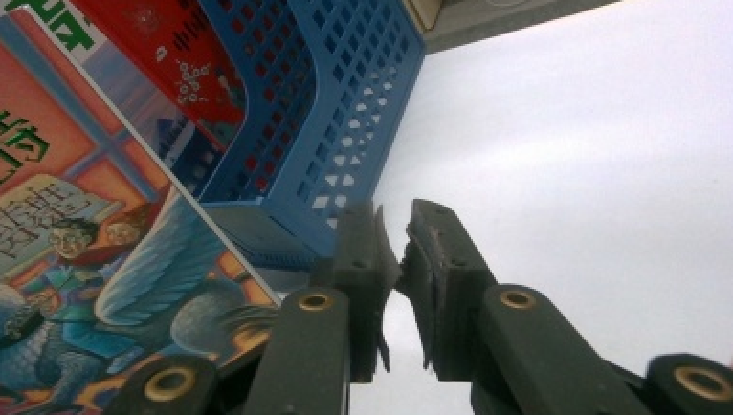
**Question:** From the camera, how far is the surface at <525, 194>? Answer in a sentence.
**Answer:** I'd estimate 272 millimetres.

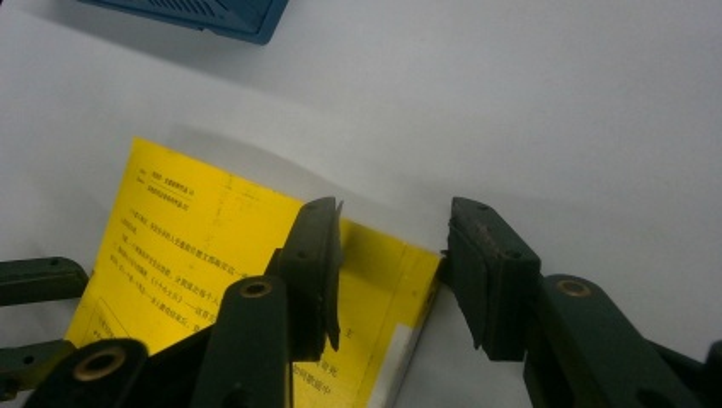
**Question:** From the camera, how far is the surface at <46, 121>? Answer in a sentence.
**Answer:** I'd estimate 247 millimetres.

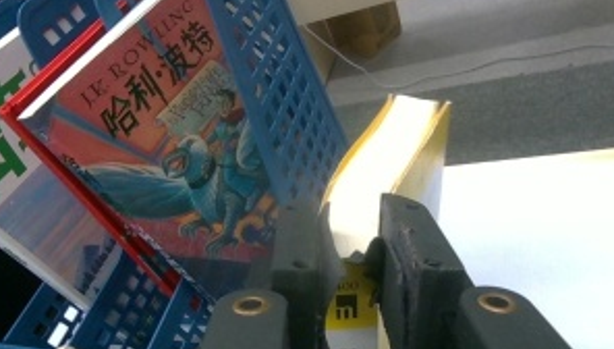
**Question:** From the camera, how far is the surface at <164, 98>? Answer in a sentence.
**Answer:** I'd estimate 311 millimetres.

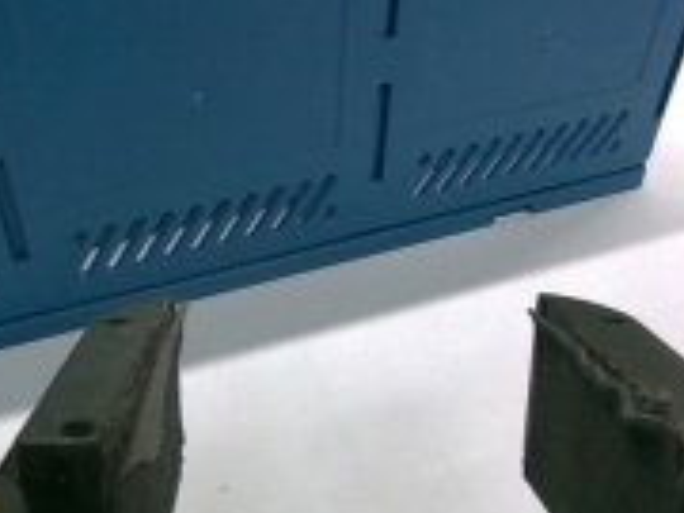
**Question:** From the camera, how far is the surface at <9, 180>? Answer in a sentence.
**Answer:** I'd estimate 158 millimetres.

